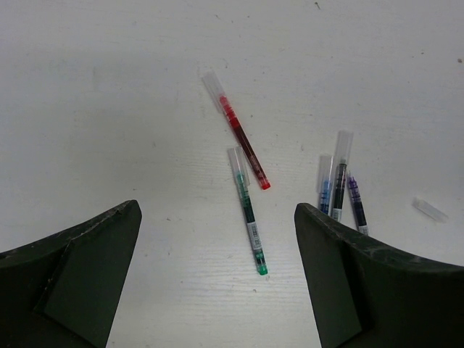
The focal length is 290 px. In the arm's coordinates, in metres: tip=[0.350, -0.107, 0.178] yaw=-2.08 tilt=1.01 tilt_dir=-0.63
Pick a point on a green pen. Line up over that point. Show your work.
Green pen: pixel (235, 154)
Going straight down, the gripper lands at: (195, 209)
Gap right in the image ≈ 0.044 m
Gap up in the image ≈ 0.061 m
Image right, in the arm's axes = (cos(yaw), sin(yaw)) = (cos(-2.08), sin(-2.08)) = (-0.487, -0.873)
Image up, in the arm's axes = (-sin(yaw), cos(yaw)) = (0.873, -0.487)
Move = gap right × image right + gap up × image up = 0.044 × (-0.487, -0.873) + 0.061 × (0.873, -0.487) = (0.032, -0.068) m
Goal = tip + move = (0.350, -0.107) + (0.032, -0.068) = (0.382, -0.175) m
Distance to move = √(0.032² + (-0.068)²) = 0.075 m
Lined up to begin with (within 0.02 m)? 0.075 ≥ 0.02, so no
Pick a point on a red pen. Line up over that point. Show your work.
Red pen: pixel (210, 79)
Going straight down, the gripper lands at: (195, 209)
Gap right in the image ≈ 0.015 m
Gap up in the image ≈ 0.143 m
Image right, in the arm's axes = (cos(yaw), sin(yaw)) = (cos(-2.08), sin(-2.08)) = (-0.487, -0.873)
Image up, in the arm's axes = (-sin(yaw), cos(yaw)) = (0.873, -0.487)
Move = gap right × image right + gap up × image up = 0.015 × (-0.487, -0.873) + 0.143 × (0.873, -0.487) = (0.118, -0.083) m
Goal = tip + move = (0.350, -0.107) + (0.118, -0.083) = (0.468, -0.190) m
Distance to move = √(0.118² + (-0.083)²) = 0.144 m
Lined up to begin with (within 0.02 m)? 0.144 ≥ 0.02, so no
